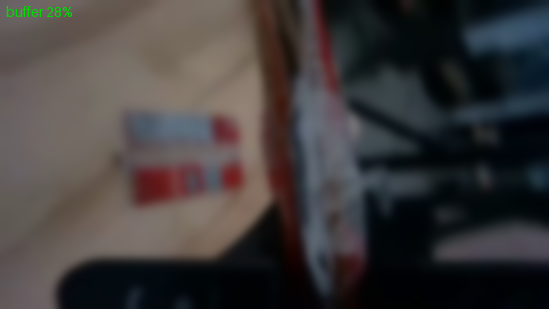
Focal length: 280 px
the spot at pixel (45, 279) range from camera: 23cm
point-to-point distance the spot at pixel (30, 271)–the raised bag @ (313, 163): 28cm
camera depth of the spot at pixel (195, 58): 38cm
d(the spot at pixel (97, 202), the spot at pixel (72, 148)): 6cm
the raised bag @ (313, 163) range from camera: 7cm
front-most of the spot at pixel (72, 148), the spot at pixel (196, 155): the spot at pixel (72, 148)
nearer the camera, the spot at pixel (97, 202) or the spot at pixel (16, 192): the spot at pixel (16, 192)
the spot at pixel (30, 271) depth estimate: 23cm
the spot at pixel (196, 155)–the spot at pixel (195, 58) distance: 13cm
